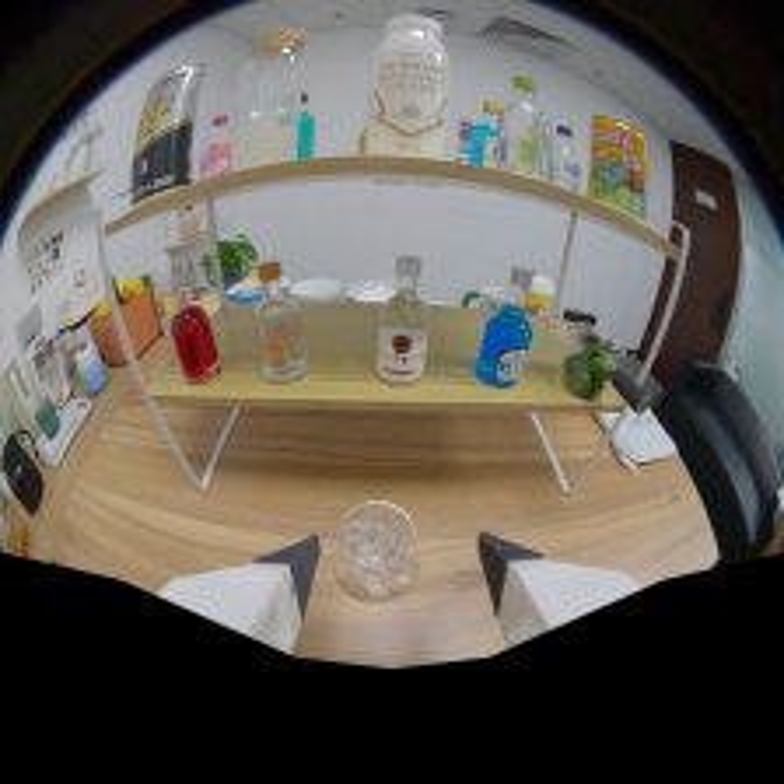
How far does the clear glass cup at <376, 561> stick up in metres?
0.075 m
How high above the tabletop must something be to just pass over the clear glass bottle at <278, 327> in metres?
0.250 m
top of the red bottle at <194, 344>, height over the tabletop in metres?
0.228 m
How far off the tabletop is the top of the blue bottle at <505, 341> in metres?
0.252 m
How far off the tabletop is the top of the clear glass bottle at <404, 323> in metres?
0.252 m
